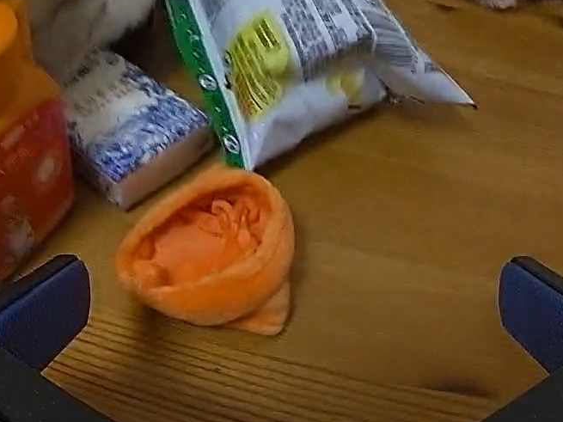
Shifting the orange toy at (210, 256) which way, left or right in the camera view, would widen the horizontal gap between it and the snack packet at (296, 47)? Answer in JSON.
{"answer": "left"}
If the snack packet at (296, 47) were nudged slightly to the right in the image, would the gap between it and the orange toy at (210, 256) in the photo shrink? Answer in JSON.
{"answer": "no"}
